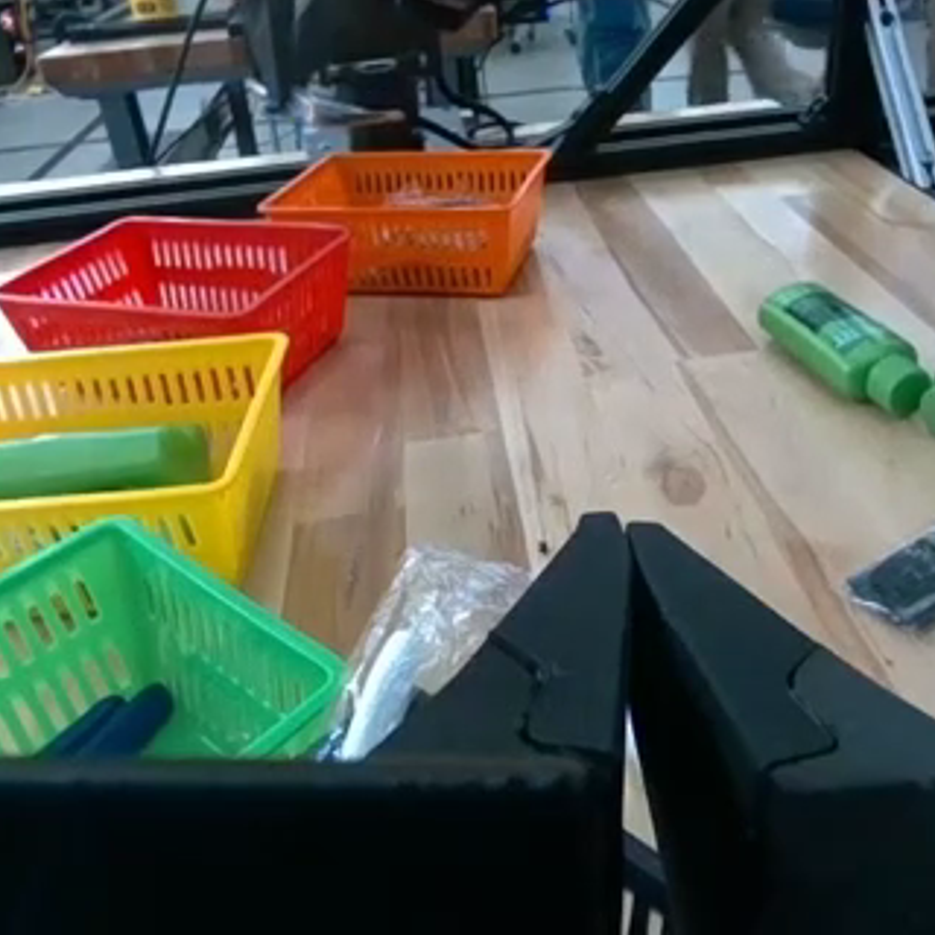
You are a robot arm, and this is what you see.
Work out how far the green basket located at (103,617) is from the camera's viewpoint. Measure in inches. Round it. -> 13 in
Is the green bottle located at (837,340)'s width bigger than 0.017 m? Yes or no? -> yes
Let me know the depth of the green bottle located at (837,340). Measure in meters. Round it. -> 0.49 m
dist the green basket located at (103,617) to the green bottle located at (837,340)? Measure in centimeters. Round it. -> 36 cm
